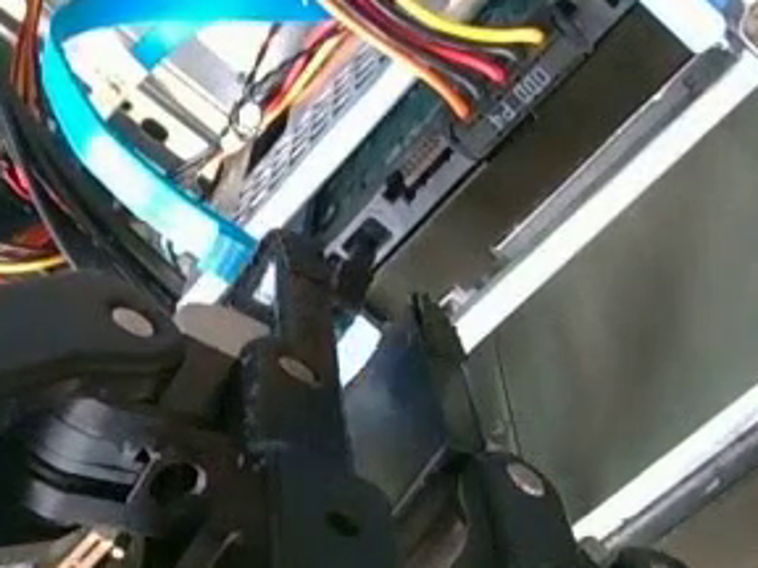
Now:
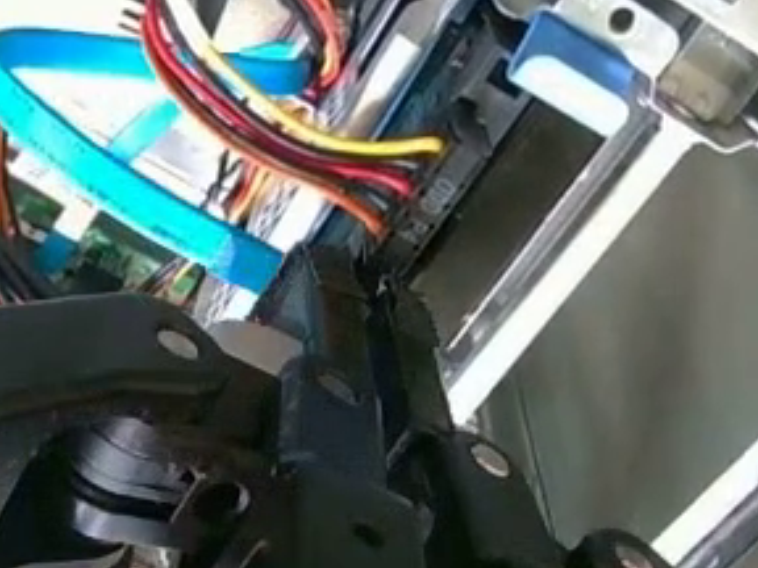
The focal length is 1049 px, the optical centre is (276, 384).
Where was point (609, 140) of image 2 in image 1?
[690, 63]
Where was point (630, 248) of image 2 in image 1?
[624, 222]
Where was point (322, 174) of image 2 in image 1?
[417, 50]
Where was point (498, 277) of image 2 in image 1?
[559, 184]
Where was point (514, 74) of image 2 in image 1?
out of view
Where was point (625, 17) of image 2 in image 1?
out of view
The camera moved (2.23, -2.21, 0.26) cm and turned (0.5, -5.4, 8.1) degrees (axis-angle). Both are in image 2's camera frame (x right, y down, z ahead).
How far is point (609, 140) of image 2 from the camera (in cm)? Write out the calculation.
Same point in image 1: (690, 63)
Lens distortion: small
Without the rotation = (690, 63) rotated by (-0.5, 5.4, -8.1) degrees = (756, -4)
Parallax in x = 756 − 609 = 147 px
Pixels from centre = 756 − 276 = 480 px
Depth = (focal length × move right − pixels from centre × move ahead) / parallax = (1049 × 2.23 − 480 × 0.26) / 147 = (2339.27 − 124.8) / 147 = 2214.47 / 147 = 15.1 cm
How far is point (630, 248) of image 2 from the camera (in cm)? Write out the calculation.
Same point in image 1: (624, 222)
Lens distortion: small
Without the rotation = (624, 222) rotated by (-0.5, 5.4, -8.1) degrees = (710, 170)
Parallax in x = 710 − 630 = 80 px
Pixels from centre = 710 − 276 = 434 px
Depth = (focal length × move right − pixels from centre × move ahead) / parallax = (1049 × 2.23 − 434 × 0.26) / 80 = (2339.27 − 112.84) / 80 = 2226.43 / 80 = 27.8 cm
